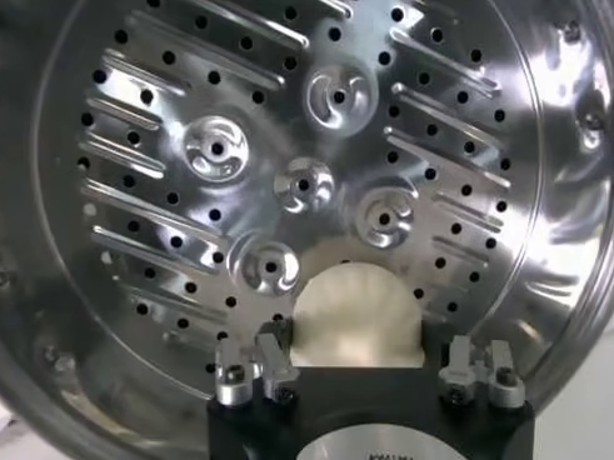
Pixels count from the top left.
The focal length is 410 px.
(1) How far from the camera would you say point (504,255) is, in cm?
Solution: About 24.2 cm.
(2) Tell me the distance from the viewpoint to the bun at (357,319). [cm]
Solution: Its depth is about 22.7 cm.
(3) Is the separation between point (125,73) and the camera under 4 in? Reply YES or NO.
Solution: NO
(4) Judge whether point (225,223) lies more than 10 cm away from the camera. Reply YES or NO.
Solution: YES
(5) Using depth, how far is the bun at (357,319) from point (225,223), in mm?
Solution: Estimated: 91 mm.
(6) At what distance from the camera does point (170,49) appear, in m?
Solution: The depth is 0.215 m.
